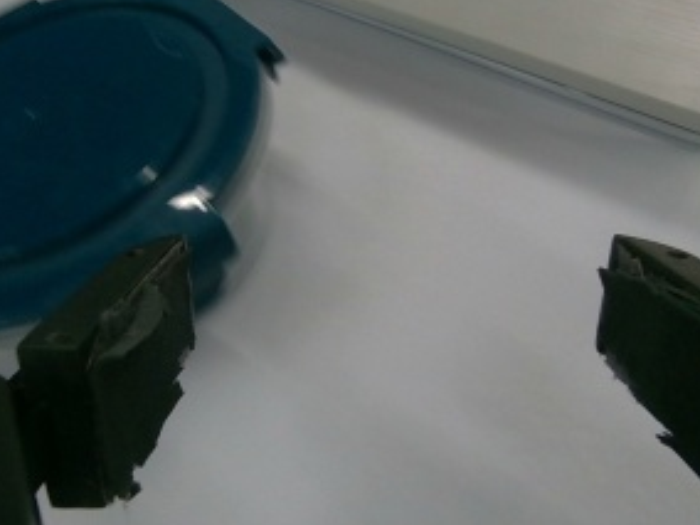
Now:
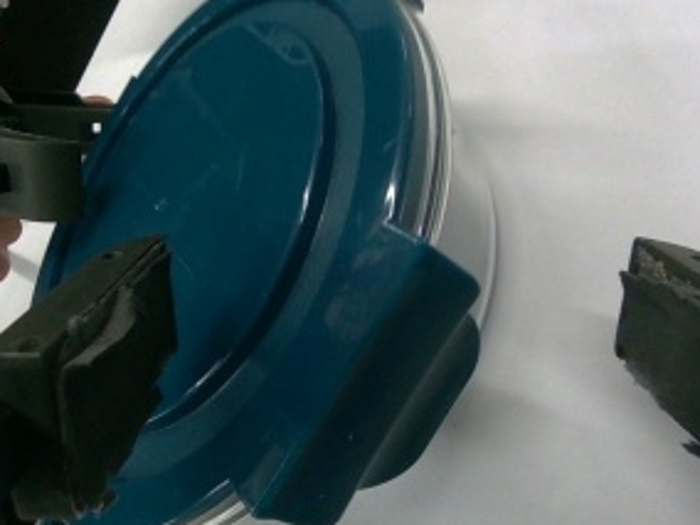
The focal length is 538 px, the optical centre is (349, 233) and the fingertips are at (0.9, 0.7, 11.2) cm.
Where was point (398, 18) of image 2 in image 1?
[260, 81]
